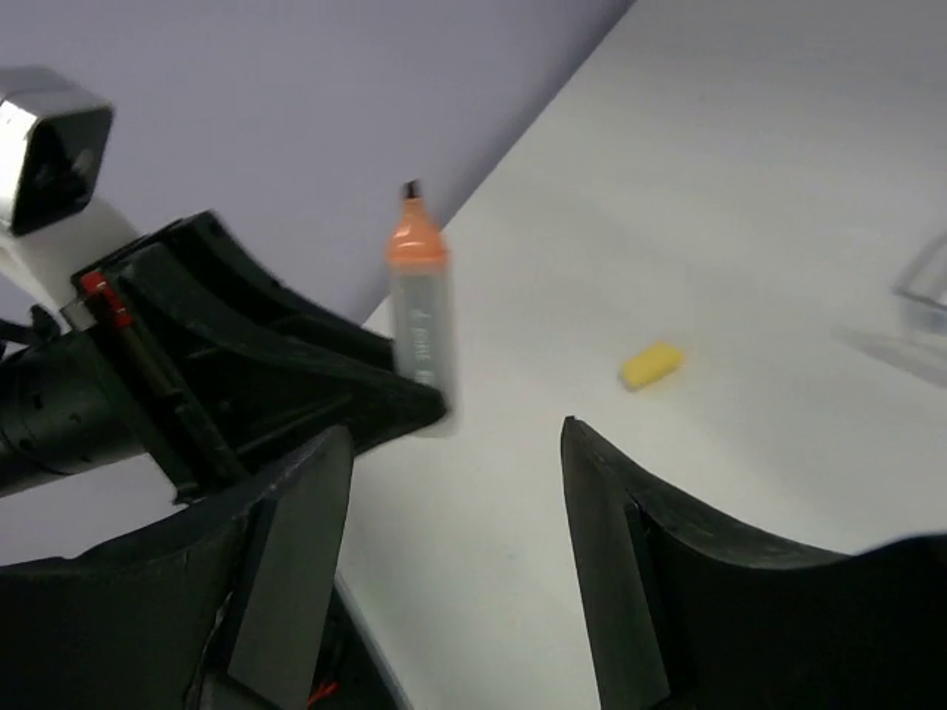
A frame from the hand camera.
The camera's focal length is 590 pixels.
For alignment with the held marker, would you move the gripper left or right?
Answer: left
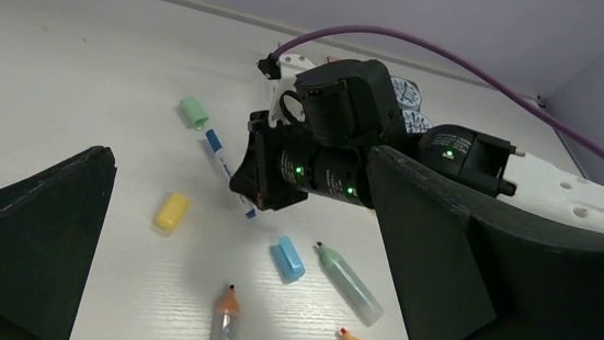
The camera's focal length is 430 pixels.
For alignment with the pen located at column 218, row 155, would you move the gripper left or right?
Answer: left
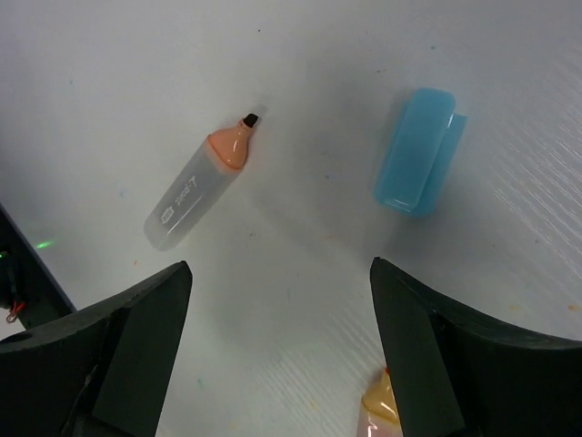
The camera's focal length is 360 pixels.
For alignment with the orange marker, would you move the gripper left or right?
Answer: left
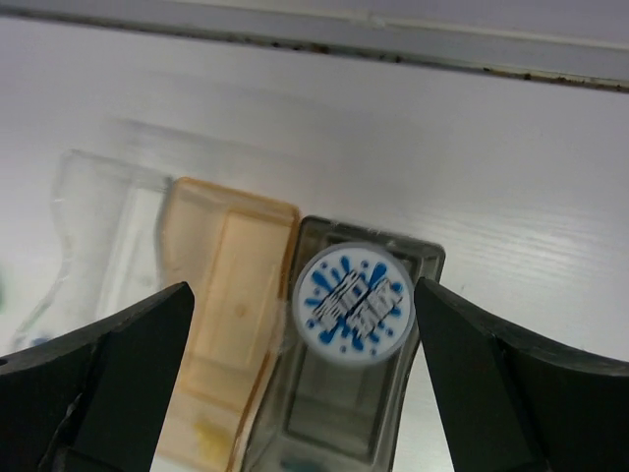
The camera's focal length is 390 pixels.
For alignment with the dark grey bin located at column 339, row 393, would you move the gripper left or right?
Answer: right
